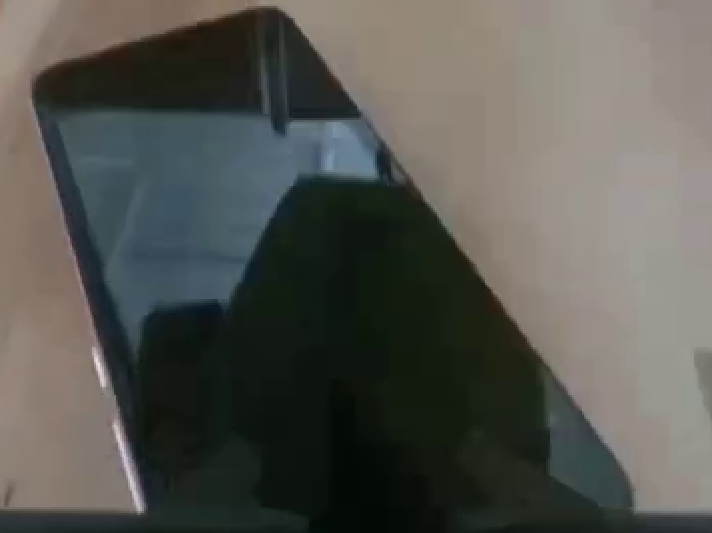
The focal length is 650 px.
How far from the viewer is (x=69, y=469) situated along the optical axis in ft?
0.367

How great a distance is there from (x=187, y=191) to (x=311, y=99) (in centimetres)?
3.9

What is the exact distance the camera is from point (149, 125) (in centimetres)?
14.7

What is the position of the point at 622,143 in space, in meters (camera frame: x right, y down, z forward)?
(0.063, -0.029, 0.164)

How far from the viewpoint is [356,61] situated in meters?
0.180

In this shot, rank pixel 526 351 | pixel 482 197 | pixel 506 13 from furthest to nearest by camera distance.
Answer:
pixel 506 13
pixel 482 197
pixel 526 351

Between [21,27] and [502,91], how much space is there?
5.66 inches

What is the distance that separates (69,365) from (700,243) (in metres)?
0.134

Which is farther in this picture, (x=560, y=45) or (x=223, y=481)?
(x=560, y=45)

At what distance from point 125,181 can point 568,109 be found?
0.110 m

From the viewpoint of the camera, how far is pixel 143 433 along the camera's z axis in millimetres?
106

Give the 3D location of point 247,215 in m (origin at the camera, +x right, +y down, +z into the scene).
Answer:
(-0.023, -0.011, 0.134)

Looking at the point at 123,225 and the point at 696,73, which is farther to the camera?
the point at 696,73

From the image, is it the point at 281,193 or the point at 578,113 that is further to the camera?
the point at 578,113

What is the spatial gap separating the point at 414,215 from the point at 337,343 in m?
0.034

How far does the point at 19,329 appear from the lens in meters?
0.127

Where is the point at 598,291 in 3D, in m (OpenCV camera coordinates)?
(0.048, 0.005, 0.139)

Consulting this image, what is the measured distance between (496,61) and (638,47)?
38mm

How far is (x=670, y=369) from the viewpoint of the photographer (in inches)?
5.12

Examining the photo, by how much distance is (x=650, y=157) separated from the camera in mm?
162

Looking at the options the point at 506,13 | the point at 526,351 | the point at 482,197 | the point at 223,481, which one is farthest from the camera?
the point at 506,13

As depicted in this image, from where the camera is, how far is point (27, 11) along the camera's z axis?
0.191 metres

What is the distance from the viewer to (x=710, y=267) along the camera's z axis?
0.473 ft
